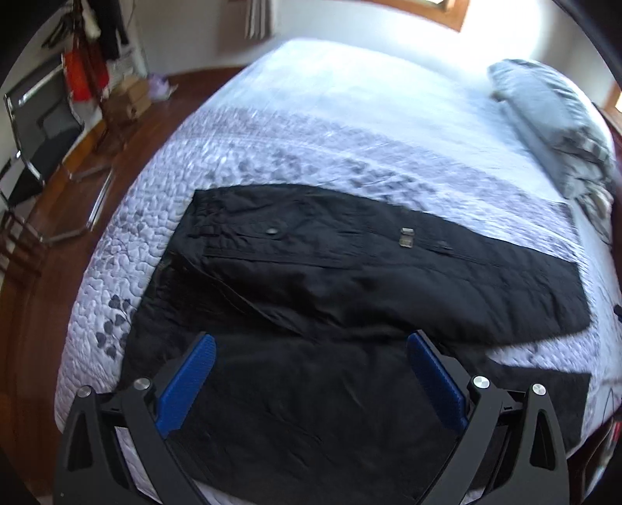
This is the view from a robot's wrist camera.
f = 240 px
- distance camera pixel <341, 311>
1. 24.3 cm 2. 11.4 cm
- 1.
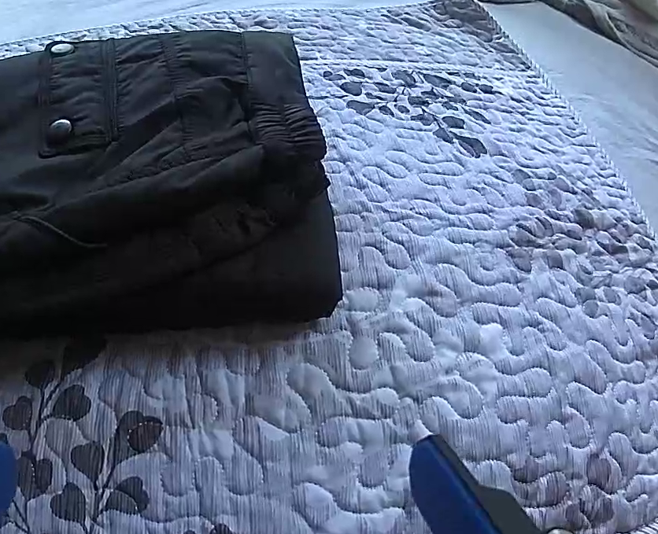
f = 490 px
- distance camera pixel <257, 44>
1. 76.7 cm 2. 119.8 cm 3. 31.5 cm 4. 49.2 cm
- 3.
